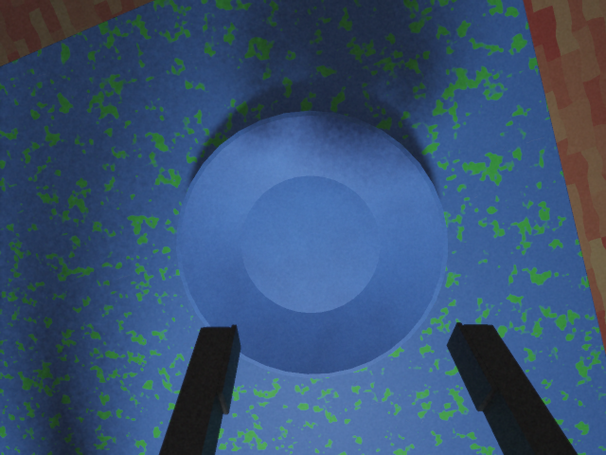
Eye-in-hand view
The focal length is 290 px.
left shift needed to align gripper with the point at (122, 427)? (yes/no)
Yes.
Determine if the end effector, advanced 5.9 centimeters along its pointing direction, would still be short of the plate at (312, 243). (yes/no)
Yes.
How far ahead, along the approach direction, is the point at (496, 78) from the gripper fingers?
15.0 centimeters.
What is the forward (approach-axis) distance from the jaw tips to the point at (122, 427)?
4.4 centimeters.
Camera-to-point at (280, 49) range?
20.4 centimeters.
